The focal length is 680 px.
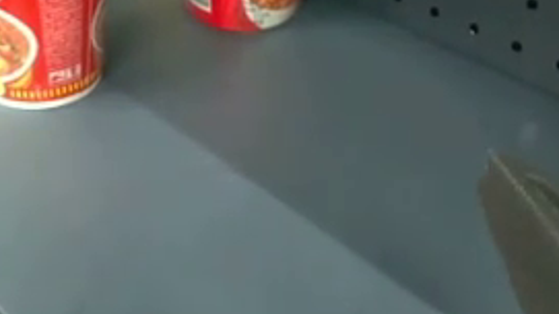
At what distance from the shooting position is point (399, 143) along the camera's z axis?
0.347 metres

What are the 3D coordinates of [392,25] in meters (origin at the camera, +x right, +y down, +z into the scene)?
(0.067, -0.080, 0.433)

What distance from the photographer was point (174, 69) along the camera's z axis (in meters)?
0.376

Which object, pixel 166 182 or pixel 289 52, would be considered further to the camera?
pixel 289 52

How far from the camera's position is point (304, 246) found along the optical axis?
0.948 feet

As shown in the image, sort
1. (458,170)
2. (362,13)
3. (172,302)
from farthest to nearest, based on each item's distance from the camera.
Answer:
1. (362,13)
2. (458,170)
3. (172,302)

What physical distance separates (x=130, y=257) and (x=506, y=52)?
0.248 meters

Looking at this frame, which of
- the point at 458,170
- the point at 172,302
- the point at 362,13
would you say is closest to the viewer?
the point at 172,302

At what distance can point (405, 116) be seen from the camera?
1.192 ft

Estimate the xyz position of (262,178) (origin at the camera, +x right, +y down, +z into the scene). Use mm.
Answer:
(-9, 10, 317)

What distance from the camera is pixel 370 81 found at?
386 mm

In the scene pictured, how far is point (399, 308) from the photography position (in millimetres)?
270

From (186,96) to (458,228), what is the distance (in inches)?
5.95

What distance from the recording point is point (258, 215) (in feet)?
0.979

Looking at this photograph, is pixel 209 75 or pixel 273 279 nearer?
pixel 273 279

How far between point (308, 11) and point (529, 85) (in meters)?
0.137

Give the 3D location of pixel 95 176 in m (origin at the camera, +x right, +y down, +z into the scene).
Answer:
(-0.086, 0.009, 0.306)

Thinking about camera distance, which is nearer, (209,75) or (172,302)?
(172,302)

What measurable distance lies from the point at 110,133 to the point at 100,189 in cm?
3.9

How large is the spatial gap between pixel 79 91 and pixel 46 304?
0.134m

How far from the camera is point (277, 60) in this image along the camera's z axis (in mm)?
393

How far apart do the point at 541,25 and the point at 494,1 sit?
2.8 centimetres

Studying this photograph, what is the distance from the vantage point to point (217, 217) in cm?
29.6
